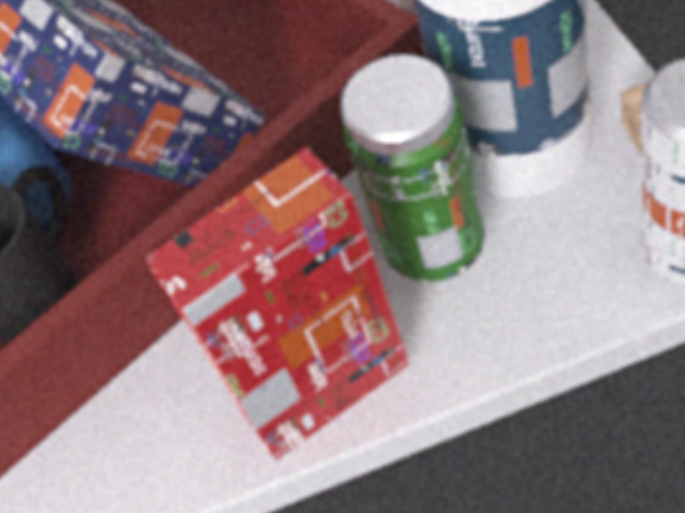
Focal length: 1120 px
Compute the norm of the vector from the mug located at [13, 274] to the box located at [74, 59].
Answer:
13.4 centimetres
Give me the range from the camera to the mug located at [13, 274].
Answer:
64.8 centimetres
how far away is the box located at [74, 59] from the camera in this shot
Answer:
61.4 centimetres
Which of point [281, 102] and point [243, 329] is at the front, depth-wise?
Answer:
Point [243, 329]
Find the depth of point [157, 1].
Answer:
85.9 centimetres
Which lies at a shorter distance from the camera: point [453, 125] or point [49, 216]?
Answer:
Point [453, 125]
